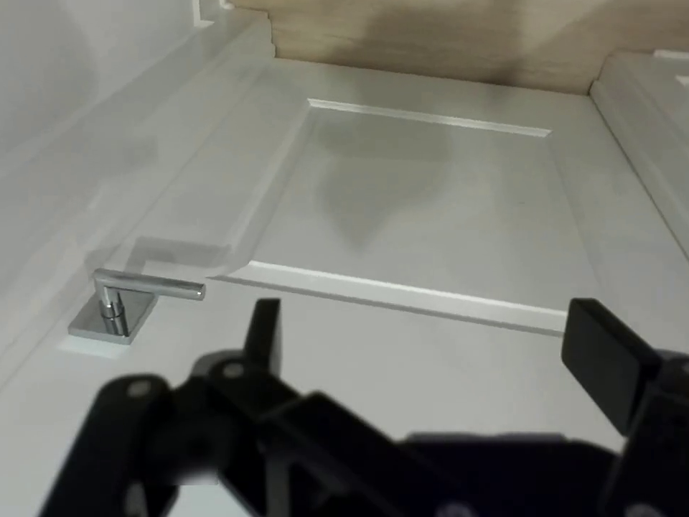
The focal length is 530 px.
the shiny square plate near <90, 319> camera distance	545 millimeters.
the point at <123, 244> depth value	656 millimeters.
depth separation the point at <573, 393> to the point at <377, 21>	611 millimeters.
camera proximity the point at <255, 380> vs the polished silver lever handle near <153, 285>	The point at <255, 380>.
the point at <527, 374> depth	558 millimeters.
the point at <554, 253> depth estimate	714 millimeters.
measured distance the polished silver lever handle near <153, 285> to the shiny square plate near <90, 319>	93 millimeters.
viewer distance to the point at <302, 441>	86 millimeters.
